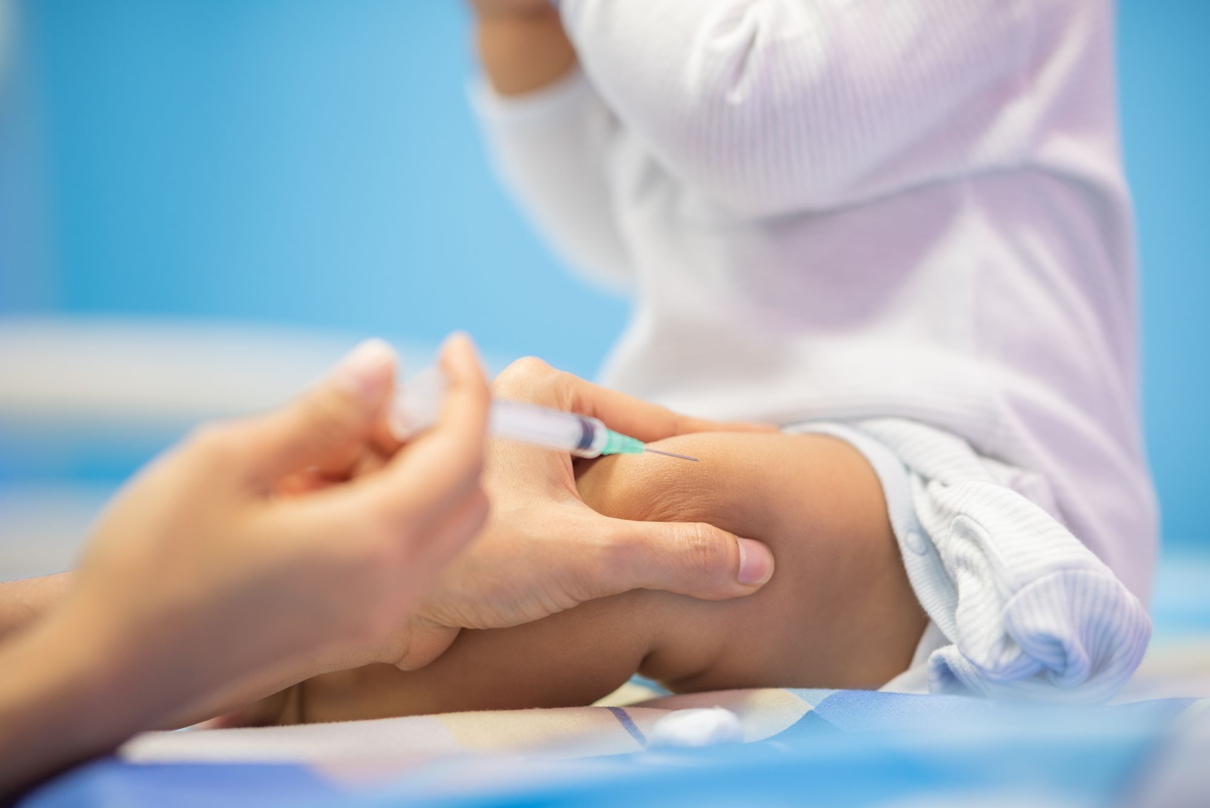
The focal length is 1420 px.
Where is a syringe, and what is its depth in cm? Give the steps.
Pixel: (514, 421)
Edge pixels: (395, 399), (696, 457)
Apparent size = √((696 - 395)² + (457 - 399)²) = 307 px
Physical size ≈ 7.9 cm
Distance = focal length · physical size / apparent size = 1420 · 7.9 / 307 = 36.5 cm
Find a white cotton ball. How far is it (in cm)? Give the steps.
Pixel: (696, 729)
Edge pixels: (647, 735), (742, 727)
Apparent size = √((742 - 647)² + (735 - 727)²) = 95 px
Physical size ≈ 2.5 cm
Distance = focal length · physical size / apparent size = 1420 · 2.5 / 95 = 37.4 cm
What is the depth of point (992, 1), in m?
0.52
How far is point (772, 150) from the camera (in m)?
0.51
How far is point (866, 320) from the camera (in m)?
0.54
